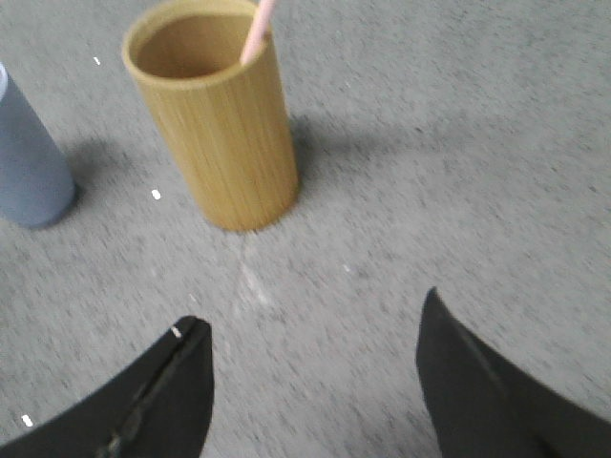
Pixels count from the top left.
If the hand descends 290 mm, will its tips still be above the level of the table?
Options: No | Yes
No
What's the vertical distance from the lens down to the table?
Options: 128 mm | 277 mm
277 mm
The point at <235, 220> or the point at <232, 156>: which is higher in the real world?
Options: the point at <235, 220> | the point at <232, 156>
the point at <232, 156>
